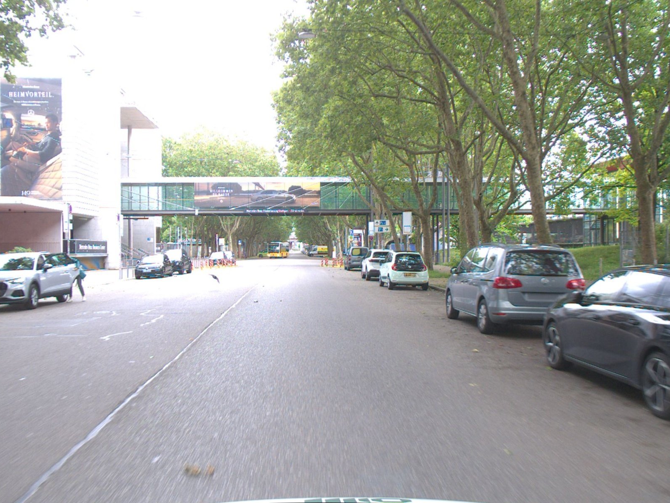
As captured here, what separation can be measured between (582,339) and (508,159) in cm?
5389

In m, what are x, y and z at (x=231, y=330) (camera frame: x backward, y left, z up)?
(-12.82, 1.97, -1.43)

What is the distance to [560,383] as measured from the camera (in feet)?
26.9

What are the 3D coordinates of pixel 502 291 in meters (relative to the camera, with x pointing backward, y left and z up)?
(-12.62, -3.11, -0.70)

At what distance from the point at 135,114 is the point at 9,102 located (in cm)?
1419

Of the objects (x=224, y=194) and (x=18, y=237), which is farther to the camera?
(x=224, y=194)

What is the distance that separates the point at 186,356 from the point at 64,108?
4546cm

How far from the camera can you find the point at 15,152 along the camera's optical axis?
49.5m

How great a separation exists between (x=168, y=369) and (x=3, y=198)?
4670cm

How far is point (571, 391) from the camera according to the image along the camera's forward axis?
7.72 meters

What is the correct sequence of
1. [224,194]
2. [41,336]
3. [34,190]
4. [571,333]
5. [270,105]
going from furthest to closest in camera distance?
[224,194] > [34,190] > [270,105] > [41,336] > [571,333]

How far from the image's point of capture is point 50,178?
49654 millimetres

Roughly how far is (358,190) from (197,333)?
46036mm

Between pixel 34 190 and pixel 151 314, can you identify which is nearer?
pixel 151 314

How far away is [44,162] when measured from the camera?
49.6 m

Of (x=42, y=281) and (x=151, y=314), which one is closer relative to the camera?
(x=151, y=314)

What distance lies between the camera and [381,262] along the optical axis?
116 ft

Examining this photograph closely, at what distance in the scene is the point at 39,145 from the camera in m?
49.5

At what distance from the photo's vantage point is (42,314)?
17542 mm

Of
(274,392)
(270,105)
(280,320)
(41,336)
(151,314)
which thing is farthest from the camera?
(270,105)

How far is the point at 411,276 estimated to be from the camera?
90.8 feet

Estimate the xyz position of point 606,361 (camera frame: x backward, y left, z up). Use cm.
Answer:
(-787, -314, -121)

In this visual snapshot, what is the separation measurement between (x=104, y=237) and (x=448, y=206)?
103 ft
